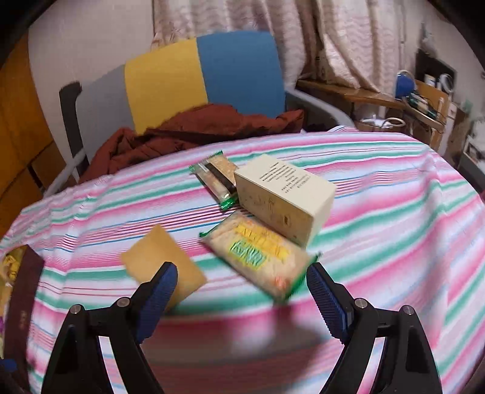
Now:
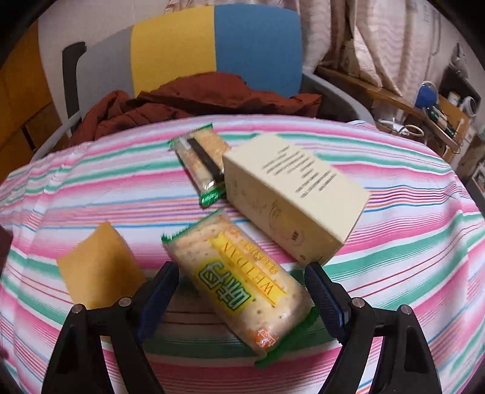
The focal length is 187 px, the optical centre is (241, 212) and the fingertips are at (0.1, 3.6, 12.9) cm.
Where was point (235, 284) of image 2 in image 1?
[255, 252]
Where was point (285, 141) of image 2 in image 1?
[275, 158]
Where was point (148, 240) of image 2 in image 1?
[188, 237]
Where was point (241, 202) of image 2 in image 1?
[249, 204]
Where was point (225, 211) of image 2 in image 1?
[240, 211]
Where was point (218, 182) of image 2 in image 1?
[232, 193]
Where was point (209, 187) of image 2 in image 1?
[226, 197]
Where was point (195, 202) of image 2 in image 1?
[217, 208]
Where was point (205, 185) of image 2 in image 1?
[223, 196]
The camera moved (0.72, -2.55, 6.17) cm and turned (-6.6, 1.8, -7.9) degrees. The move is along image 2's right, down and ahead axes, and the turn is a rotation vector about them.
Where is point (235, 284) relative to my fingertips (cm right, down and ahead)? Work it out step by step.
Same point in image 1: (255, 252)
Lens distortion: small
With the camera's turn undone = (255, 252) rotated by (6.6, -1.8, 7.9) degrees = (245, 231)
Parallax in y = 231 - 284 = -53 px
Pixels from centre = 231 - 212 = 19 px
Depth = (focal length × move down - pixels from centre × move ahead) / parallax = (187 × (-2.55) - 19 × 6.17) / (-53) = (-476.85 - 117.23) / (-53) = -594.08 / (-53) = 11.2 cm
Right of the camera ≈ -0.4 cm
Down from the camera ≈ 4.6 cm
Offset = (right, down, depth) - fingertips = (-0.4, 4.6, 11.2) - (0.1, 3.6, 12.9) = (-0.5, 1.0, -1.7) cm
Between the fingers? yes
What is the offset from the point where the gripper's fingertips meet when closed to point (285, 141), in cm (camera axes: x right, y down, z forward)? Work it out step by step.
Same point in image 1: (275, 158)
Lens distortion: small
With the camera's turn undone = (275, 158) rotated by (6.6, -1.8, 7.9) degrees = (279, 139)
Parallax in x = 279 - 285 = -6 px, too small to triangulate
Estimated depth ≈ 13.5 cm
Right of the camera ≈ 3.4 cm
Down from the camera ≈ -5.5 cm
Offset = (right, down, depth) - fingertips = (3.4, -5.5, 13.5) - (0.1, 3.6, 12.9) = (3.3, -9.1, 0.6) cm
Between the fingers? no
